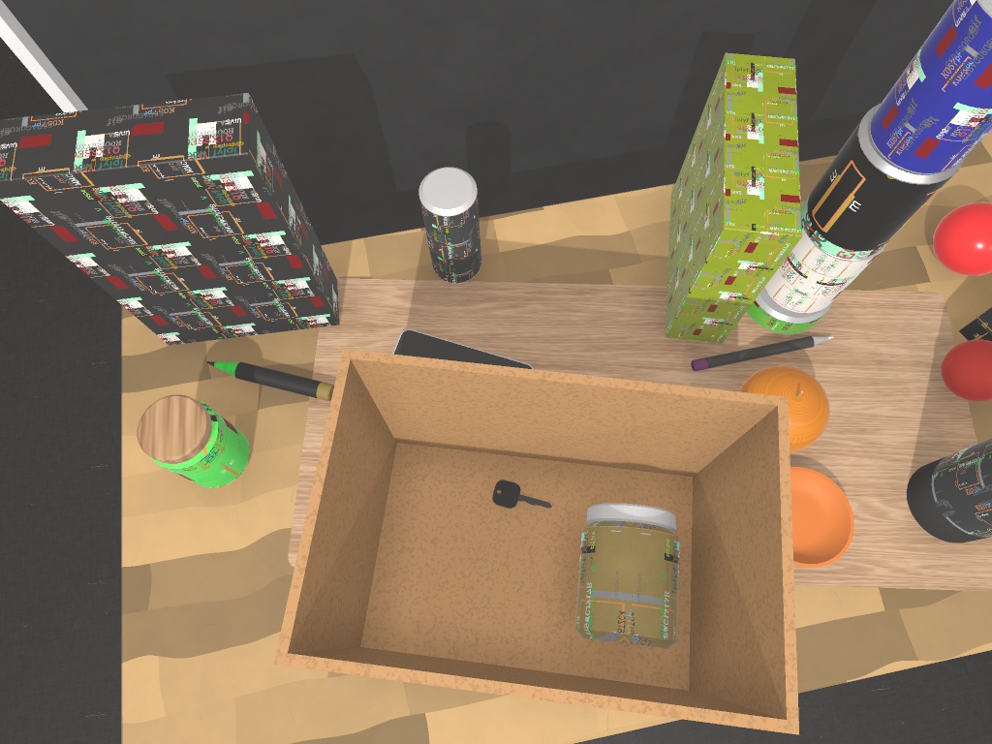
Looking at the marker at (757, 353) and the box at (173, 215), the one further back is the marker.
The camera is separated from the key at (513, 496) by 644 mm.
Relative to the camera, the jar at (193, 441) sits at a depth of 565 mm.
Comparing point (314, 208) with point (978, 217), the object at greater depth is point (314, 208).
